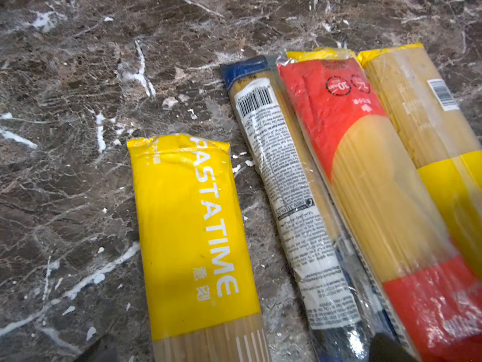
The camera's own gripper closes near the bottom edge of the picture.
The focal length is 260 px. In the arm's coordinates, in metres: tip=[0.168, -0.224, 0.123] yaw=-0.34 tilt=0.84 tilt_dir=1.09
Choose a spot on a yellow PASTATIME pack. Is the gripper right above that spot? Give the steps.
Yellow PASTATIME pack: pixel (196, 261)
Going straight down, the gripper lands at: (219, 329)
Offset right in the image: about -0.017 m
Offset up in the image: about 0.042 m
Image right, in the arm's axes = (cos(yaw), sin(yaw)) = (cos(-0.34), sin(-0.34)) = (0.943, -0.333)
Image up, in the arm's axes = (-sin(yaw), cos(yaw)) = (0.333, 0.943)
Move = offset right * image right + offset up * image up = -0.017 * (0.943, -0.333) + 0.042 * (0.333, 0.943) = (-0.002, 0.045) m
Goal = tip + move = (0.168, -0.224) + (-0.002, 0.045) = (0.166, -0.179) m
Distance to move = sqrt((-0.002)^2 + 0.045^2) = 0.045 m
Lined up (within 0.02 m)? 0.045 >= 0.02, so no
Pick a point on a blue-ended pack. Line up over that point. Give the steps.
Blue-ended pack: pixel (347, 315)
Going straight down, the gripper lands at: (219, 329)
Offset right in the image: about 0.092 m
Offset up in the image: about 0.007 m
Image right, in the arm's axes = (cos(yaw), sin(yaw)) = (cos(-0.34), sin(-0.34)) = (0.943, -0.333)
Image up, in the arm's axes = (-sin(yaw), cos(yaw)) = (0.333, 0.943)
Move = offset right * image right + offset up * image up = 0.092 * (0.943, -0.333) + 0.007 * (0.333, 0.943) = (0.089, -0.024) m
Goal = tip + move = (0.168, -0.224) + (0.089, -0.024) = (0.257, -0.248) m
Distance to move = sqrt(0.089^2 + (-0.024)^2) = 0.092 m
Already lined up (within 0.02 m)? 0.092 >= 0.02, so no
